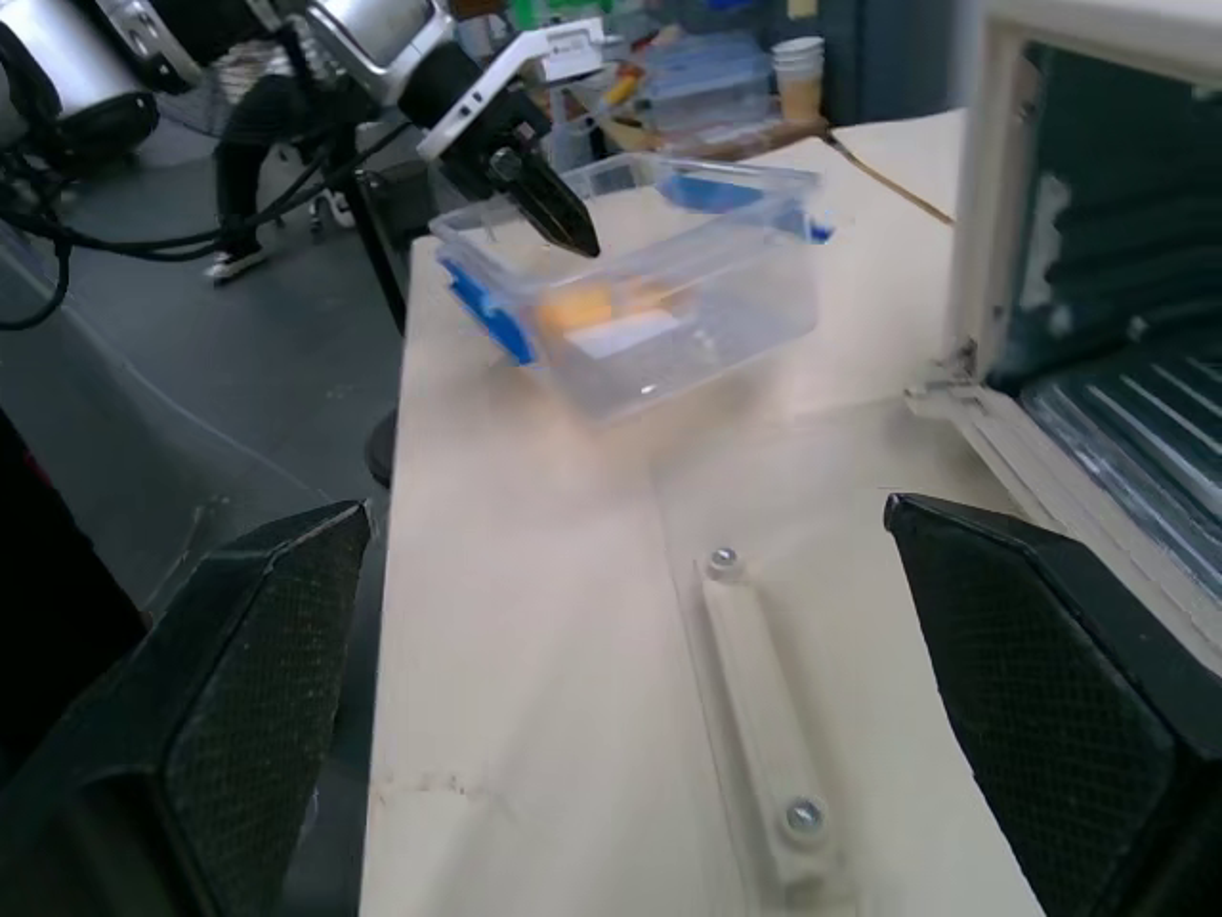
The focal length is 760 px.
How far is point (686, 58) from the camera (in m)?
1.214
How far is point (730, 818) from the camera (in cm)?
23.1
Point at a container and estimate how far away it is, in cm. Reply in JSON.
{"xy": [697, 285], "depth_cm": 35.7}
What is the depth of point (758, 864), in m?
0.219
